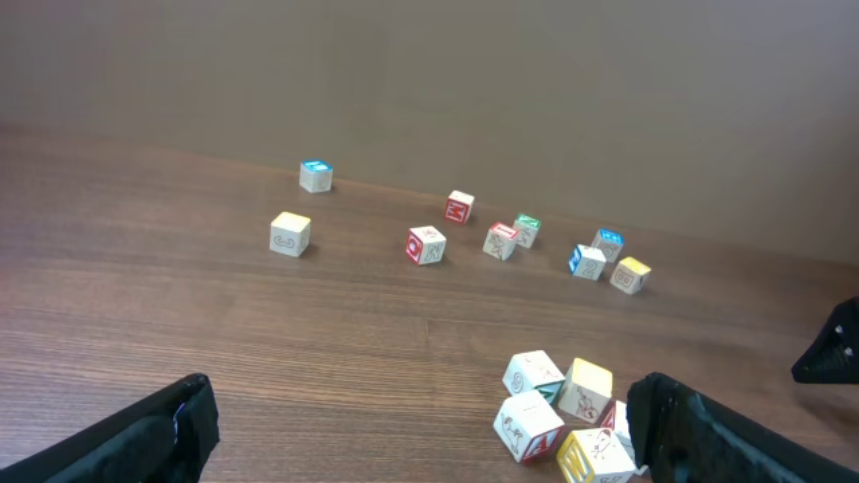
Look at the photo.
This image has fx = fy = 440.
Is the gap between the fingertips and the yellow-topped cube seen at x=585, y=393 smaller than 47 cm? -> yes
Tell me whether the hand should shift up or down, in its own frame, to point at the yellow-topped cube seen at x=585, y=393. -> down
